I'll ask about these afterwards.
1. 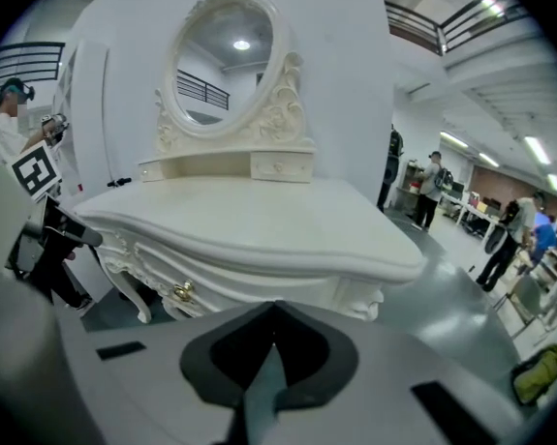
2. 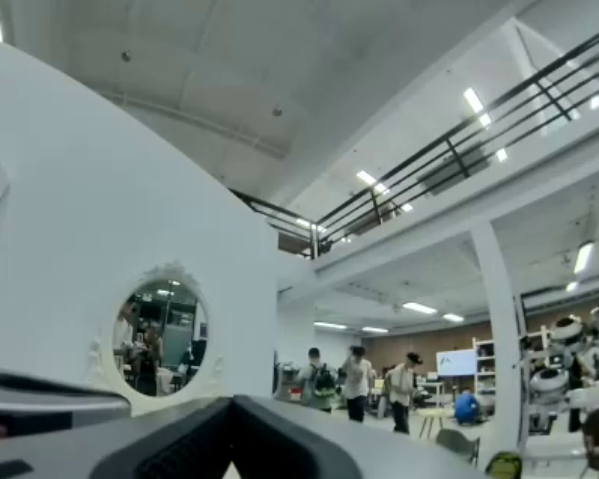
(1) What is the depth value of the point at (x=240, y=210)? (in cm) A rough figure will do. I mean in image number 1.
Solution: 20 cm
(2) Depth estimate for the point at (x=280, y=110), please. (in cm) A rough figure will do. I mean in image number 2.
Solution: 422 cm
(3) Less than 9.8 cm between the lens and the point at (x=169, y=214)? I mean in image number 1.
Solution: No
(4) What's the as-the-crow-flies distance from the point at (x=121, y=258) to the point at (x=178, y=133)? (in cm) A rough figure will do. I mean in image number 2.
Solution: 450 cm
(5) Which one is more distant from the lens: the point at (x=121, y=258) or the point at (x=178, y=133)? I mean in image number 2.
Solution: The point at (x=178, y=133)
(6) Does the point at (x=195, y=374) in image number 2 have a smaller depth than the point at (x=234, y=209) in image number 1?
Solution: No
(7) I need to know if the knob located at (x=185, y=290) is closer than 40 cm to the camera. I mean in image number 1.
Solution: Yes
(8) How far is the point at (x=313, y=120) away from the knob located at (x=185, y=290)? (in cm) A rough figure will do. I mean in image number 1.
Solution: 56 cm
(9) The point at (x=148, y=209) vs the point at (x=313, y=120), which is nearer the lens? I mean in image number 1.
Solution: The point at (x=148, y=209)
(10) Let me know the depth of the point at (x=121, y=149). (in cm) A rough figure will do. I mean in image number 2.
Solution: 106 cm
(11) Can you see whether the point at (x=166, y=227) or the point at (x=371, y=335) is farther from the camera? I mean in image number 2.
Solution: The point at (x=371, y=335)
